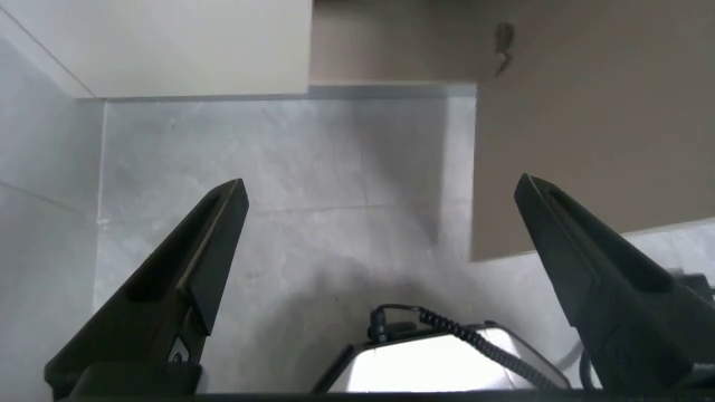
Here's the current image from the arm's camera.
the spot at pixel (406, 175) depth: 84.0 cm
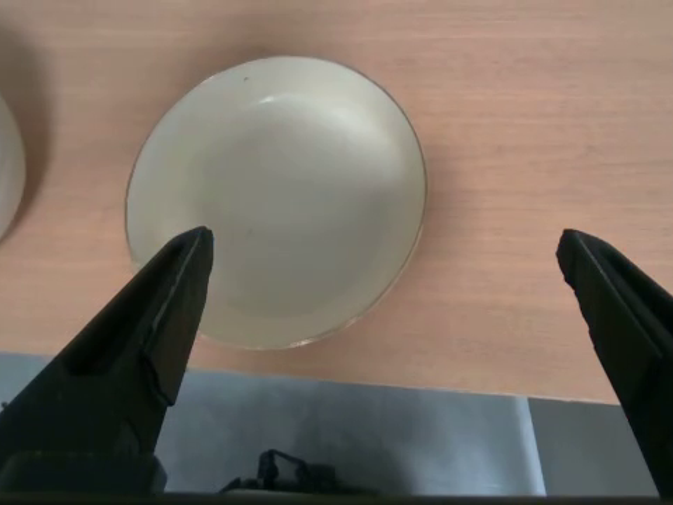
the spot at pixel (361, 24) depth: 25.7 cm
